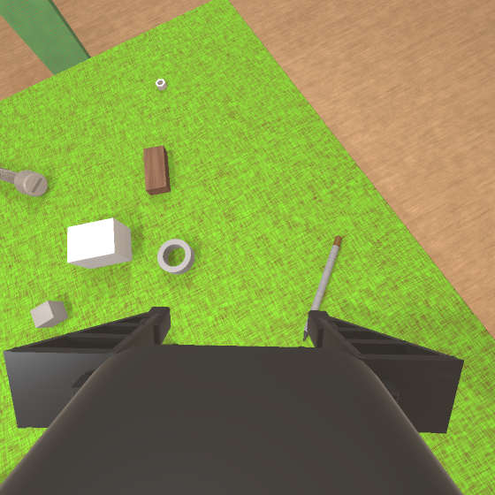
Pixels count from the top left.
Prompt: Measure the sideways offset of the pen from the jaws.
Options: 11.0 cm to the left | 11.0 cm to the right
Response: 11.0 cm to the right

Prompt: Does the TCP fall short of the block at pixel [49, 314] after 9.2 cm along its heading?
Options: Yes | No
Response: Yes

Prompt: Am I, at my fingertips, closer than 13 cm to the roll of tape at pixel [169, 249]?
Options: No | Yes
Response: No

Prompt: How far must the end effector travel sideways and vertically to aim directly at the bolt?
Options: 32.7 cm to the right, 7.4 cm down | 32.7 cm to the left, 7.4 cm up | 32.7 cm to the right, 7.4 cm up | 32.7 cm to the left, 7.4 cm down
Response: 32.7 cm to the left, 7.4 cm up

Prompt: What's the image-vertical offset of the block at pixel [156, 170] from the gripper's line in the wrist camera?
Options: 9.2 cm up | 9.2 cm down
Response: 9.2 cm up

